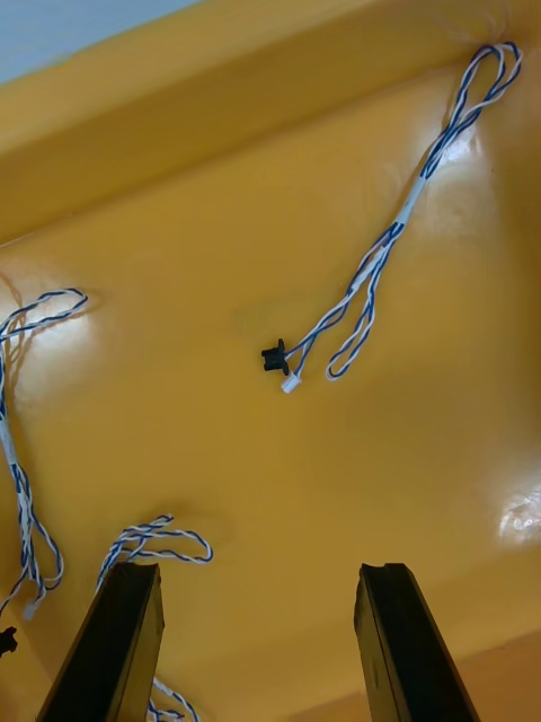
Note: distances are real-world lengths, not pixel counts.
Q: Length of the straight line joining the spot at (92,552) and the spot at (511,339)?
A: 213 mm
Q: Please tell me the depth of the spot at (325,518) as seen from the camera.
A: 208 mm
Q: How big is the depth gap between the spot at (92,552) and the spot at (45,223)?
A: 30 mm
Q: Please report the distance between the lens and the spot at (511,339).
A: 194 mm
Q: What's the additional depth of the spot at (153,188) compared with the spot at (89,161)?
A: 32 mm
